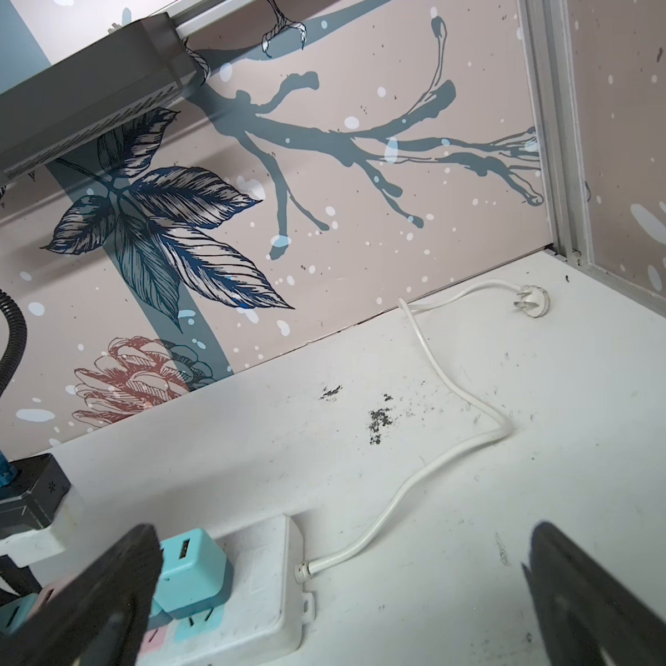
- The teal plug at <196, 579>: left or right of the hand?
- left
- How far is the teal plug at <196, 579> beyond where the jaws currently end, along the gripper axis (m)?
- 0.081 m
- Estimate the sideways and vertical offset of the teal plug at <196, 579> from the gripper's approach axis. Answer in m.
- left 0.090 m, then down 0.148 m
